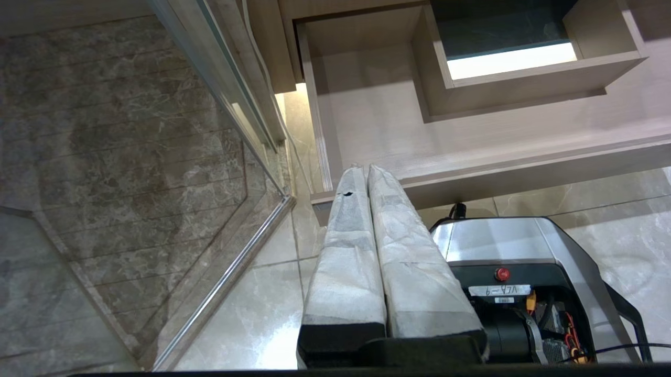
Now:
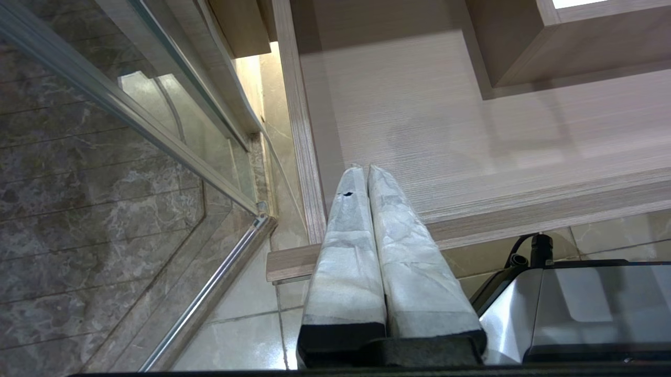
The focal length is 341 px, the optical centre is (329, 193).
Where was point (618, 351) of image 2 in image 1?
[495, 266]
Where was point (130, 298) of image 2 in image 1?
[198, 250]
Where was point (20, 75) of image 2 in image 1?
[113, 97]
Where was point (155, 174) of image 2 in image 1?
[212, 167]
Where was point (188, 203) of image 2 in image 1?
[235, 188]
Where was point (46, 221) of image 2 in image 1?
[138, 199]
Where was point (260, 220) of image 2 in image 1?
[285, 198]
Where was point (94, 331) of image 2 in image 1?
[175, 271]
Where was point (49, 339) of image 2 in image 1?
[146, 276]
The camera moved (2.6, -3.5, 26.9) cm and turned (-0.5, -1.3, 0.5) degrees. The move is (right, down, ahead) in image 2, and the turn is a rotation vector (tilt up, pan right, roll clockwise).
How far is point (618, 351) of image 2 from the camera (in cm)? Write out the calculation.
In image 1: (495, 266)
Lens distortion: small
Without the rotation = (495, 266) rotated by (0.5, 1.3, -0.5) degrees = (505, 262)
Parallax in x = 505 - 618 = -113 px
Pixels from centre = 505 - 329 = 176 px
Depth = (focal length * move right - pixels from centre * move ahead) / parallax = (341 * 2.6 - 176 * 26.9) / (-113) = (886.6 - 4734.4) / (-113) = -3847.8 / (-113) = 34.1 cm
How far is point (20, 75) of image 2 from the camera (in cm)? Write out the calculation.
In image 1: (113, 97)
Lens distortion: small
Without the rotation = (113, 97) rotated by (0.5, 1.3, -0.5) degrees = (122, 97)
Parallax in x = 122 - 20 = 102 px
Pixels from centre = 122 - 329 = -207 px
Depth = (focal length * move right - pixels from centre * move ahead) / parallax = (341 * 2.6 - (-207) * 26.9) / 102 = (886.6 - (-5568.3)) / 102 = 6454.9 / 102 = 63.3 cm
